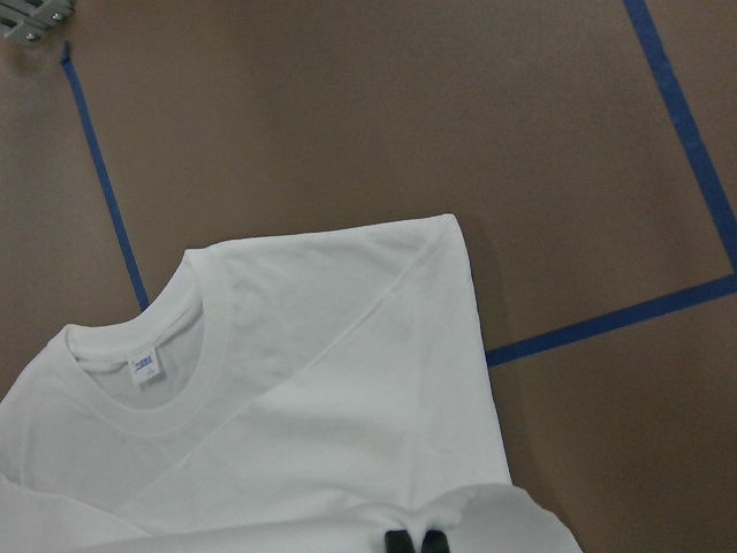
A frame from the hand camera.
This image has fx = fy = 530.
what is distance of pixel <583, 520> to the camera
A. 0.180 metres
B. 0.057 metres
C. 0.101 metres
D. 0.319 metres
D. 0.319 metres
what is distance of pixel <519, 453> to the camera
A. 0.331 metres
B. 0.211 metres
A. 0.331 metres
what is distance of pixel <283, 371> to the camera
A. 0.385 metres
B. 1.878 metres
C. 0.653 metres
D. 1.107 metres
A. 0.385 metres
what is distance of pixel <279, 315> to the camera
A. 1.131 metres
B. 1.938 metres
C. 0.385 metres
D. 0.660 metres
C. 0.385 metres
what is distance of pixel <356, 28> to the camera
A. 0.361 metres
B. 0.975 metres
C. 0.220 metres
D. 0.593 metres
A. 0.361 metres
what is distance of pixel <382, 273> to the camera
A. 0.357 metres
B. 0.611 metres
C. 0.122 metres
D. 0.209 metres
A. 0.357 metres
